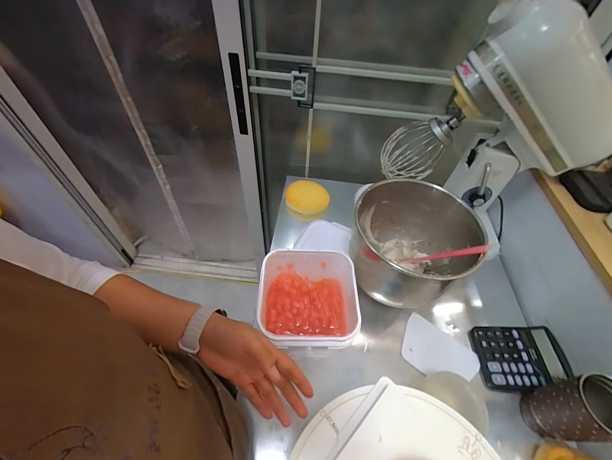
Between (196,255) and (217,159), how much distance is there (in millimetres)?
638

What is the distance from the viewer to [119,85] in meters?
0.880

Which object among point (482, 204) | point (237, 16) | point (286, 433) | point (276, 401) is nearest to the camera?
point (276, 401)

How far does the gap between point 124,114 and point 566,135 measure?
4.011 ft

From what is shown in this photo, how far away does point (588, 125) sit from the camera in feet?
1.534

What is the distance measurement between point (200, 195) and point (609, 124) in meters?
1.171

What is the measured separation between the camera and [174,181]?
112.3 cm

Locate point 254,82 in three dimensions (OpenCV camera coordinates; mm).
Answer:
(-139, -395, 731)

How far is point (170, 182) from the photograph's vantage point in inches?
44.86

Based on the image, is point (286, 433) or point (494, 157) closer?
point (286, 433)

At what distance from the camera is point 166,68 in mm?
930

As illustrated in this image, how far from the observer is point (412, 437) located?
340 mm

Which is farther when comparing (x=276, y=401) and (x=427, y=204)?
(x=427, y=204)

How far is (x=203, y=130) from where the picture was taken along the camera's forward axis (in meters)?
1.101

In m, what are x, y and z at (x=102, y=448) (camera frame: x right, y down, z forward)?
(-0.130, 0.139, 0.174)

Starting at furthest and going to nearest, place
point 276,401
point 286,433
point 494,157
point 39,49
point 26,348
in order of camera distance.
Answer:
point 39,49 → point 494,157 → point 286,433 → point 276,401 → point 26,348

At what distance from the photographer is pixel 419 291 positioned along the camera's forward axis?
0.493 metres

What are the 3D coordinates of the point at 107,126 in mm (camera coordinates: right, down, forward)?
(-734, -382, 1007)

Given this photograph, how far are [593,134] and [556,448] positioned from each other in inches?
20.79

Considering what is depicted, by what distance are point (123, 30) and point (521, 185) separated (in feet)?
4.067

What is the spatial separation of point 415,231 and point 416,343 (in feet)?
0.805

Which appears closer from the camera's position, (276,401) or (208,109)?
(276,401)

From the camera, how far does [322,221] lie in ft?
2.413
